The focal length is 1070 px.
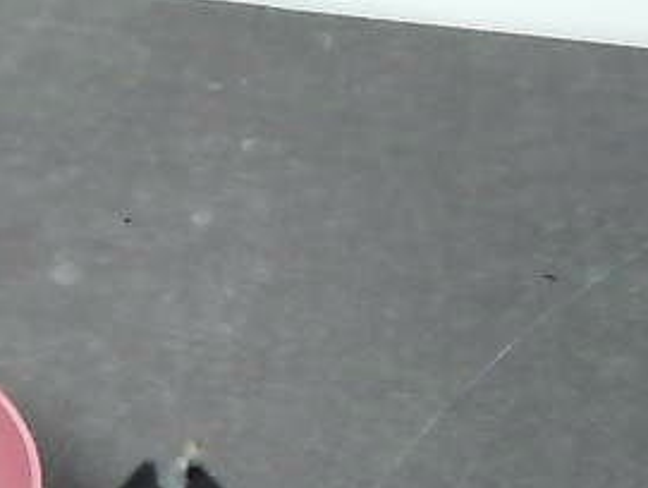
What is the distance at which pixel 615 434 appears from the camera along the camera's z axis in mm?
502

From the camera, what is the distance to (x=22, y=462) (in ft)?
1.162

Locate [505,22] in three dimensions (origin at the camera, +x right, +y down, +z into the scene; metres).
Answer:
(0.129, -0.160, 0.817)

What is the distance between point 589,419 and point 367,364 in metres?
0.101

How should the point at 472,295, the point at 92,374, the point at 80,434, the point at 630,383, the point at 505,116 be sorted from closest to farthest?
1. the point at 80,434
2. the point at 92,374
3. the point at 630,383
4. the point at 472,295
5. the point at 505,116

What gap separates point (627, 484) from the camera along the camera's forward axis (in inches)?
18.84

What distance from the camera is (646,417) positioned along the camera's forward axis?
1.684ft

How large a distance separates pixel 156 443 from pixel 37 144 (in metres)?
0.244

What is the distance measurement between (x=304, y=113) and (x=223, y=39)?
0.108 m

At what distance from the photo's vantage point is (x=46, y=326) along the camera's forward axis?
503 mm

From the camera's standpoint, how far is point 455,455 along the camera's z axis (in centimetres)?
47.7

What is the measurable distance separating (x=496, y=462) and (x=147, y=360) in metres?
0.161

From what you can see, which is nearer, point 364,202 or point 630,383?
point 630,383

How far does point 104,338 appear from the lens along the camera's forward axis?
1.651 feet

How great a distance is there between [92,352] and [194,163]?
0.565 feet

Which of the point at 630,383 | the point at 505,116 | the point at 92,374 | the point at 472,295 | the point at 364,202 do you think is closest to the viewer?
the point at 92,374

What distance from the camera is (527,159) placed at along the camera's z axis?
2.230 ft

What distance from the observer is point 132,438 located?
0.457 metres

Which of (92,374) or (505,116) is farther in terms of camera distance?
(505,116)

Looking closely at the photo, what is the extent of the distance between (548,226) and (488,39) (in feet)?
0.753

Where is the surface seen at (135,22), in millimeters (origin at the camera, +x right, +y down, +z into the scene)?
(-134, -159, 766)

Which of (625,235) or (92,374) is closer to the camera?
(92,374)

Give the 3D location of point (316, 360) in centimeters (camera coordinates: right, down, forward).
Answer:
(-0.3, 5.5, 51.3)
